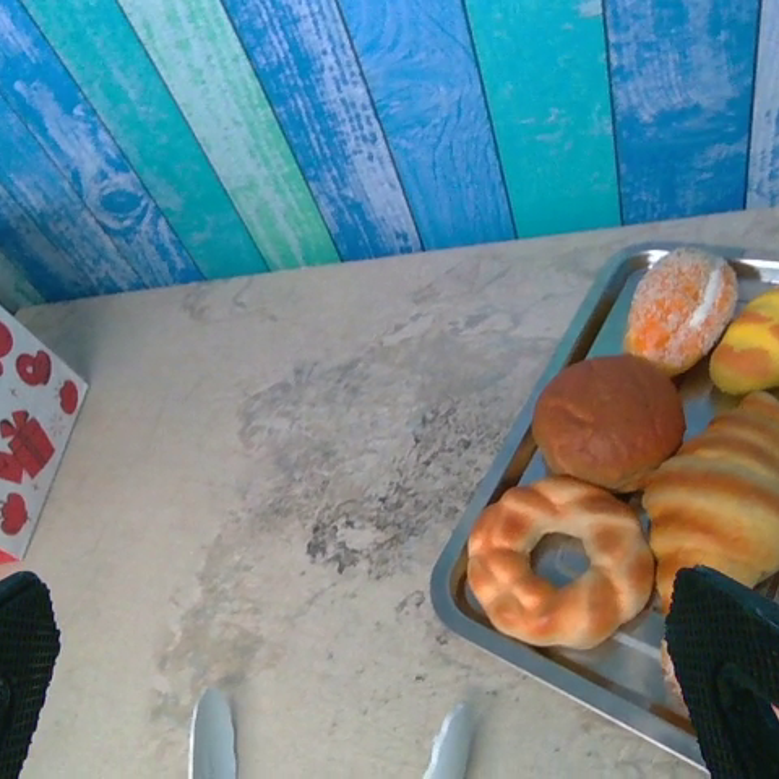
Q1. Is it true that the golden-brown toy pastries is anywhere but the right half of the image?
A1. No.

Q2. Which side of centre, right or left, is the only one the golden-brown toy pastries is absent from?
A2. Left.

